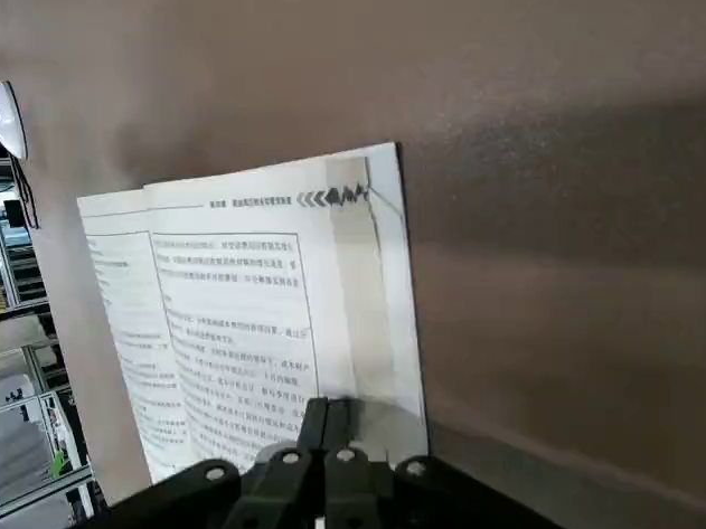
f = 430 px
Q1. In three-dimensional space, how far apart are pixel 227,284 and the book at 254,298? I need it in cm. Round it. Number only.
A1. 2

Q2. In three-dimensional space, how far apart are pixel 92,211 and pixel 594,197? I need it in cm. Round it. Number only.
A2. 28

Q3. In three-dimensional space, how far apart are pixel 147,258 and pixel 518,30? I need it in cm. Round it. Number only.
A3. 21

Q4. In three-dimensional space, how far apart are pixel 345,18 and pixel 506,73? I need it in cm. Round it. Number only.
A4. 6

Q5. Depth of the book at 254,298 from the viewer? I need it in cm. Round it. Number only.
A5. 18

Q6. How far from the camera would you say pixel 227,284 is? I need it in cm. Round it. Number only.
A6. 19

